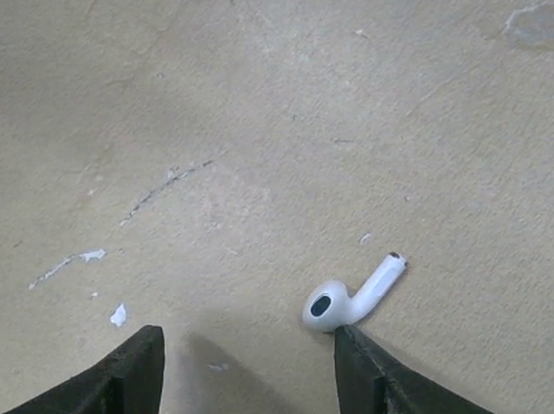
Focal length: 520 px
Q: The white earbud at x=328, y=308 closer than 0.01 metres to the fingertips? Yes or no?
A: no
